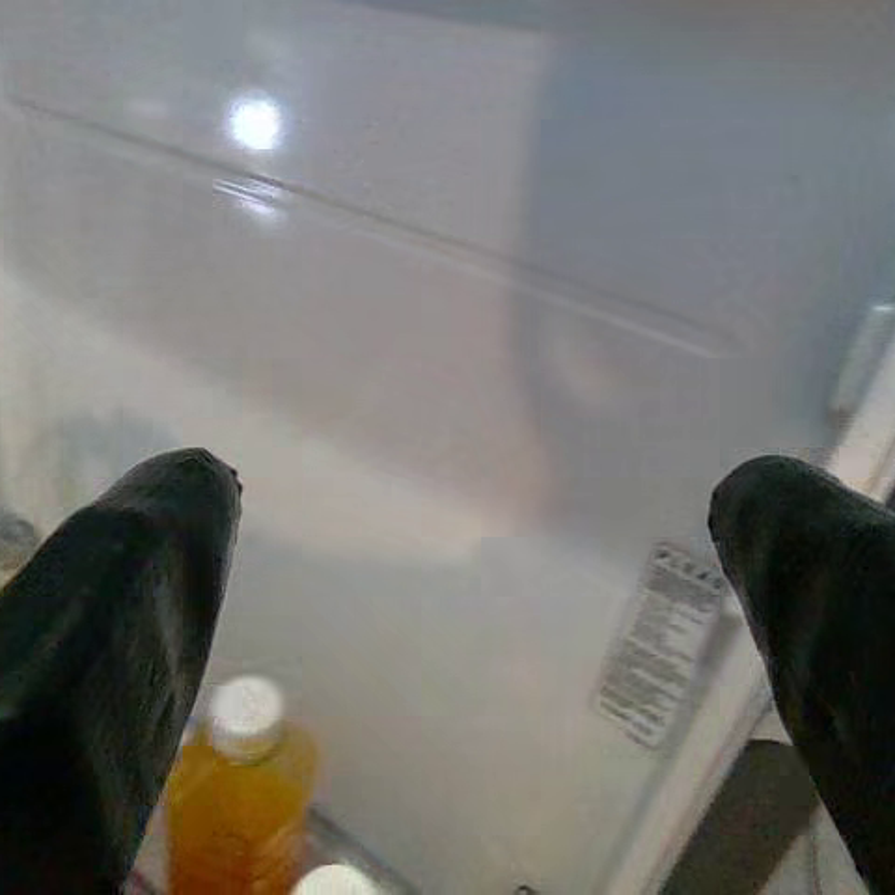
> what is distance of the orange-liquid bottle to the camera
It's about 0.299 m away.
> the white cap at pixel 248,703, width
Somewhere near 0.028 m.
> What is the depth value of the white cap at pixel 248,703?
The white cap at pixel 248,703 sits about 0.298 m away.
